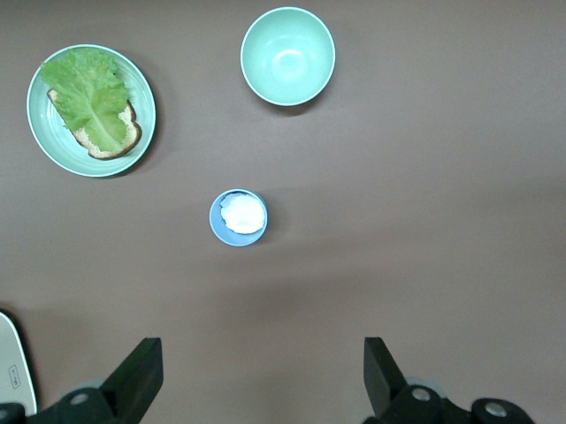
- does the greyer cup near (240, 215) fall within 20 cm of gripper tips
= no
